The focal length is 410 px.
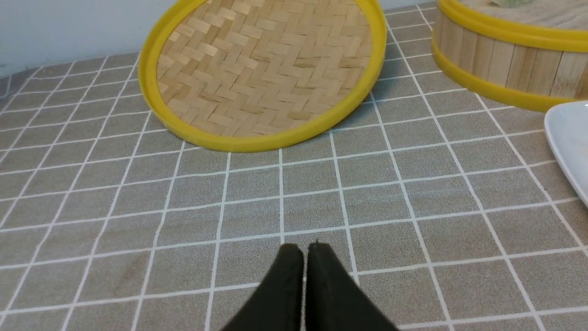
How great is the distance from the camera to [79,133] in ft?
1.446

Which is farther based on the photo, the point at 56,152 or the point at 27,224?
the point at 56,152

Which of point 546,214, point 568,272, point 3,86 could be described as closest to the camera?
point 568,272

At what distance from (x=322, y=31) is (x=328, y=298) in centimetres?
41.2

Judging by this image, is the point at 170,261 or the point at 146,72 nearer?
the point at 170,261

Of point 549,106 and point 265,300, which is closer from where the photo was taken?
point 265,300

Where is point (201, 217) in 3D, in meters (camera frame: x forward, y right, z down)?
(0.324, -0.073, 0.036)

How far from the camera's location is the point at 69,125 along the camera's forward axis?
45.4 cm

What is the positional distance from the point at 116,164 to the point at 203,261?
0.524 ft

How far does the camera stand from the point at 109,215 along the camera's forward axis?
0.340 meters

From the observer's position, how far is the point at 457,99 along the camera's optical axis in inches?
15.56

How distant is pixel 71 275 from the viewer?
299 millimetres

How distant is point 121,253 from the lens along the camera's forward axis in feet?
1.009

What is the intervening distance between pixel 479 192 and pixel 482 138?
65mm

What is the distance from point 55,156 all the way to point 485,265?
39.5cm

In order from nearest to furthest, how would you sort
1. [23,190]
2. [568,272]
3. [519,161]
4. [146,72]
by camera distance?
[568,272] → [519,161] → [23,190] → [146,72]

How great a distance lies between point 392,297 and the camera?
254 mm

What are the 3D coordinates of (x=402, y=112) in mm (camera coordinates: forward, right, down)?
(392, 100, -55)

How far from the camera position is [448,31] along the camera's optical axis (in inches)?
15.91

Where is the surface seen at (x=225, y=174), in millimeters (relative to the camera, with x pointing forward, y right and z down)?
(359, -61, 3)

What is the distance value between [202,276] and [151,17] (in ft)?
1.377

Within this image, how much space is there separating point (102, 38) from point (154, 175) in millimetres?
314

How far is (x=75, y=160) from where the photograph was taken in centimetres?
40.4
